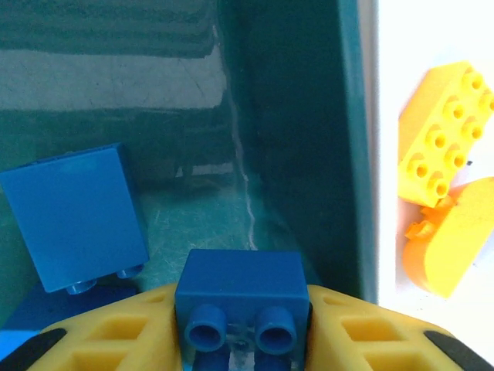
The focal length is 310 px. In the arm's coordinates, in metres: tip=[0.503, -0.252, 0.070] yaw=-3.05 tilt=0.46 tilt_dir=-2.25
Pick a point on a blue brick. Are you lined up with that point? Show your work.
Blue brick: pixel (241, 284)
Where the gripper would land: (244, 299)
Gap right in the image ≈ -0.008 m
Gap up in the image ≈ 0.014 m
Image right, in the arm's axes = (cos(yaw), sin(yaw)) = (cos(-3.05), sin(-3.05)) = (-0.996, -0.091)
Image up, in the arm's axes = (-sin(yaw), cos(yaw)) = (0.091, -0.996)
Move = gap right × image right + gap up × image up = -0.008 × (-0.996, -0.091) + 0.014 × (0.091, -0.996) = (0.009, -0.013) m
New position = tip + move = (0.503, -0.252) + (0.009, -0.013) = (0.512, -0.265) m
Distance to move = √(0.009² + (-0.013)²) = 0.016 m
Lined up (within 0.02 m)? 0.016 < 0.02, so yes
